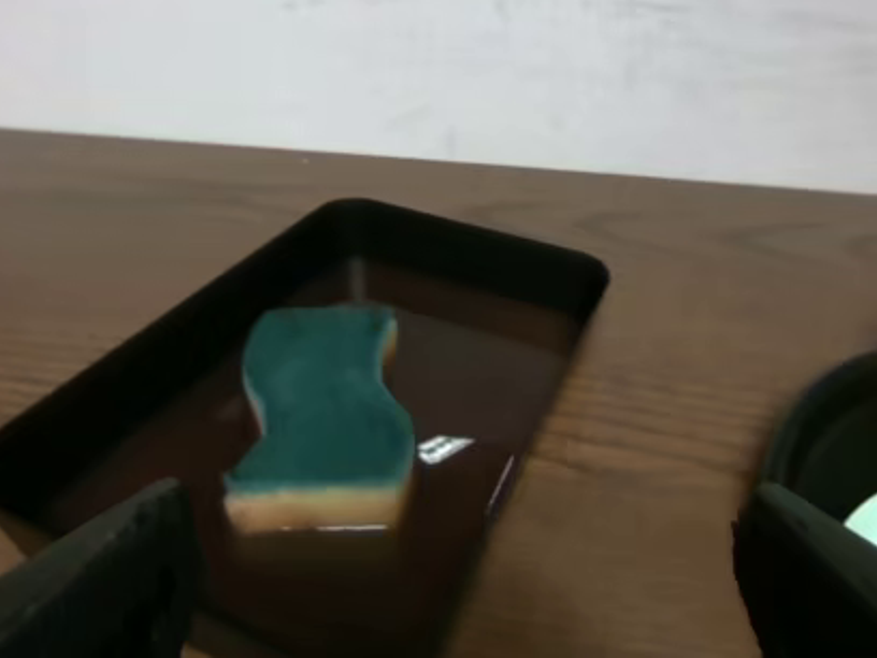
The approach depth from the fingertips to the rectangular dark tray at (495, 293) is about 31 centimeters.
From the lens, the green sponge is about 27 centimeters away.
Relative to my fingers, the green sponge is on my left.
